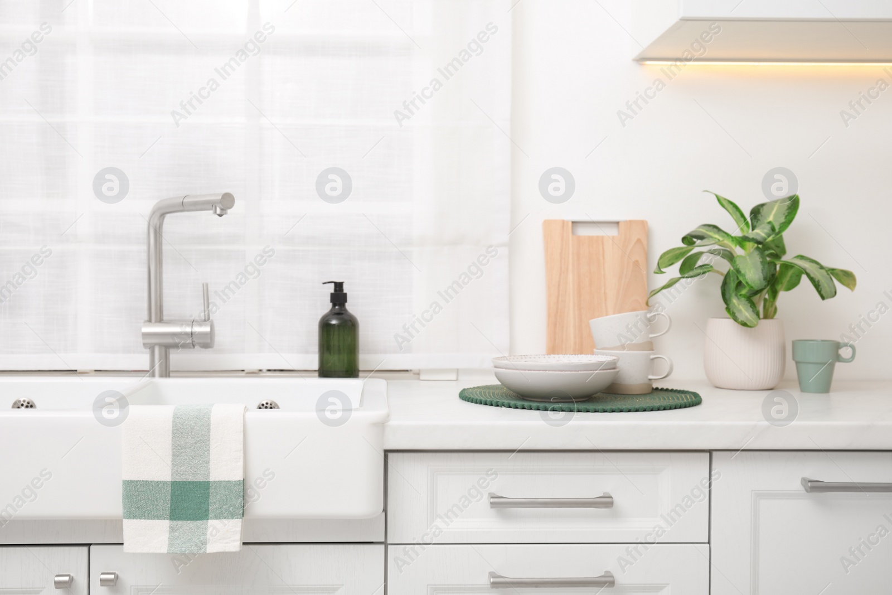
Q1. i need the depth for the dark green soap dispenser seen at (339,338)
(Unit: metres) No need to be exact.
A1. 1.8

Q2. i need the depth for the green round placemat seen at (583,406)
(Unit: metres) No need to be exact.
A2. 1.5

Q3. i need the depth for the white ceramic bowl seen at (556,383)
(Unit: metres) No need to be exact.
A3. 1.5

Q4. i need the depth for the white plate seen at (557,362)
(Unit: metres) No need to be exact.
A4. 1.5

